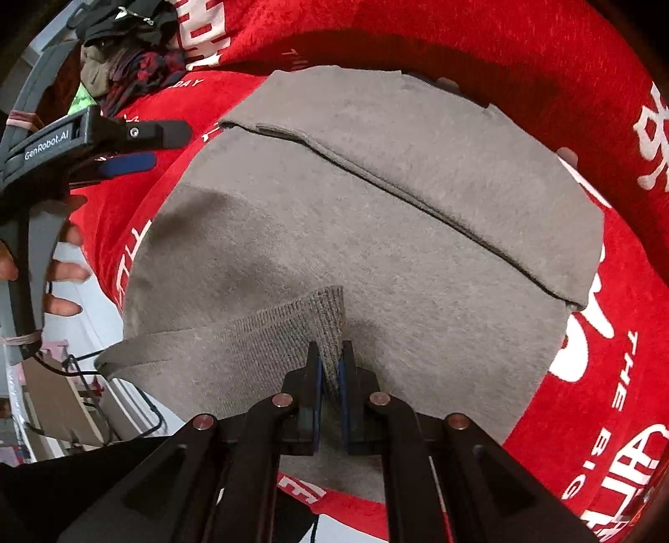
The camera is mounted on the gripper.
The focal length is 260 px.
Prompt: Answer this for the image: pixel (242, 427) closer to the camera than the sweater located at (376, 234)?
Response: Yes.

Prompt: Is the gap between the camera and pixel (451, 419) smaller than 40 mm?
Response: No.

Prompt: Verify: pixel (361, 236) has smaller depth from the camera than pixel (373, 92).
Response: Yes.

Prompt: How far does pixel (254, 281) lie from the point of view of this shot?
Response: 214 mm.

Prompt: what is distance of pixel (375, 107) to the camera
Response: 261 mm.

